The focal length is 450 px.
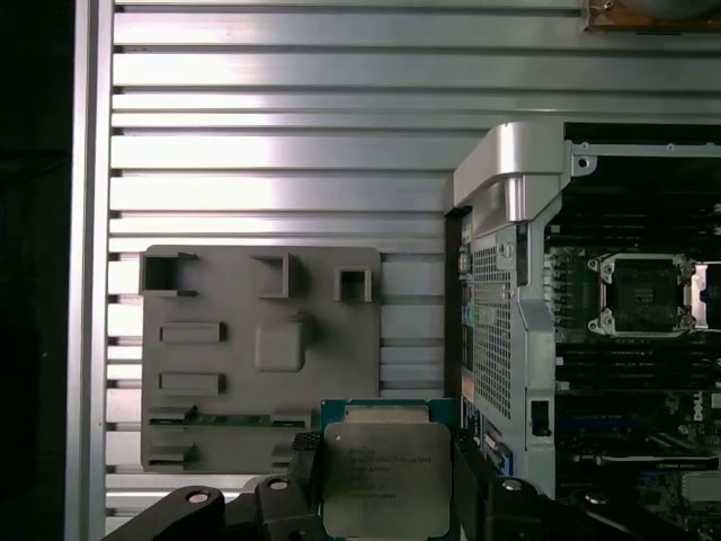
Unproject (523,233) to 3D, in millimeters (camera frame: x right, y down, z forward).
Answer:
(99, -25, 267)

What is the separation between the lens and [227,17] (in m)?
0.43

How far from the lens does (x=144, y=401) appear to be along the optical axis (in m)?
0.41

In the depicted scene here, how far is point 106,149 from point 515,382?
16.24 inches

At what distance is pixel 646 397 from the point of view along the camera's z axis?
0.40 meters

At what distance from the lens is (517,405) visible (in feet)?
0.85

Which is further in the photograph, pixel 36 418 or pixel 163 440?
pixel 36 418

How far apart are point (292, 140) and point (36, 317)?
1.21 meters

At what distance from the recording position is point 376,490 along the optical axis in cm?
14.7

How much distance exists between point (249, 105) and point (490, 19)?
248 millimetres

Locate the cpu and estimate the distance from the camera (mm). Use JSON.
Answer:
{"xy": [385, 490], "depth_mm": 147}

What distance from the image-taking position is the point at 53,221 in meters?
1.26

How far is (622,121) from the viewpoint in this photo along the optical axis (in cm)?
42.7

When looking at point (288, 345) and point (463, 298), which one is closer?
point (288, 345)

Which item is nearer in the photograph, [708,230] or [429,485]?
[429,485]

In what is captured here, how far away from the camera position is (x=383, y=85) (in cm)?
42.7

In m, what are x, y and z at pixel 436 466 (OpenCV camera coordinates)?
(0.026, 0.063, 0.147)

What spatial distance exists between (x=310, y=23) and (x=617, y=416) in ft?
1.52
